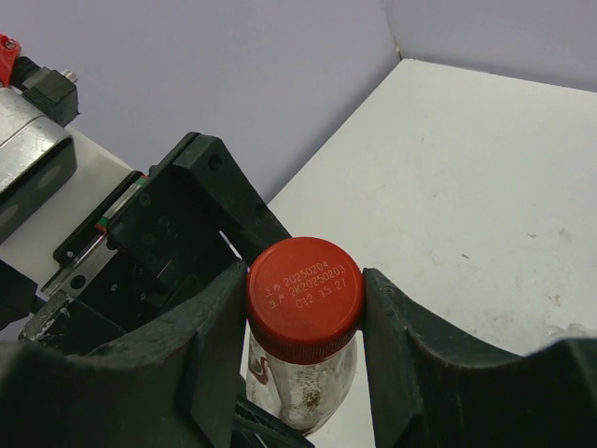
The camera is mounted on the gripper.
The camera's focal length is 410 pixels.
- closer one (the spot at pixel [104, 20], the spot at pixel [428, 147]): the spot at pixel [104, 20]
- lens-to-spot at pixel [324, 116] distance: 33.1 in
- depth of the spot at pixel [570, 250]: 20.0 in
- distance camera to the spot at pixel [361, 385]: 21.1 in
- closest to lens, the spot at pixel [255, 270] or the spot at pixel [426, 248]: the spot at pixel [255, 270]
- true distance the spot at pixel [255, 270] to the spot at pixel [426, 248]: 20.4 in
- range the spot at pixel [570, 250] to the spot at pixel [104, 20]: 26.9 in
